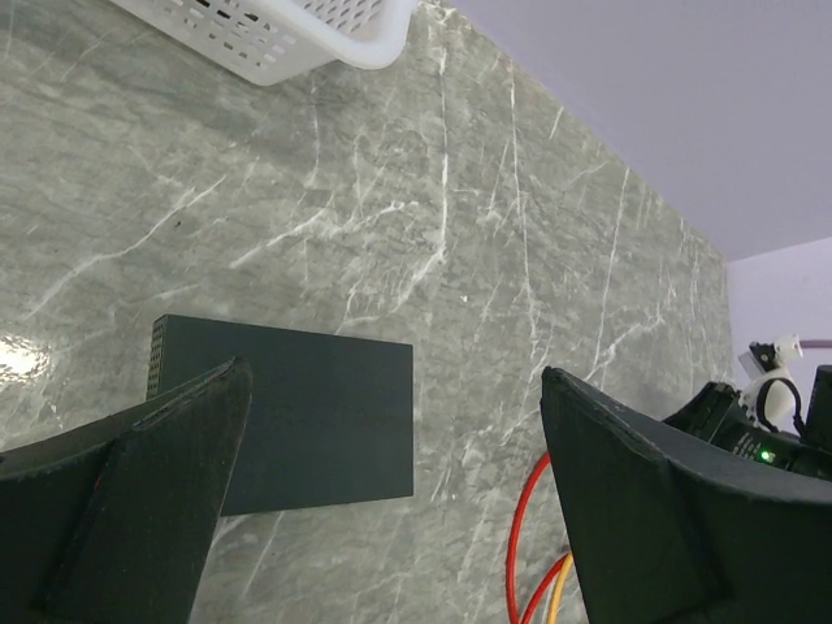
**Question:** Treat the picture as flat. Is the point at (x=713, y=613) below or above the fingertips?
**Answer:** below

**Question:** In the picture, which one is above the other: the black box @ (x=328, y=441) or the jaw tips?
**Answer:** the jaw tips

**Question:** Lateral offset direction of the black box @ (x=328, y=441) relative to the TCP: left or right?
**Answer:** left

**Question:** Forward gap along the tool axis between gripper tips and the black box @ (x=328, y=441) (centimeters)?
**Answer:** 5.0

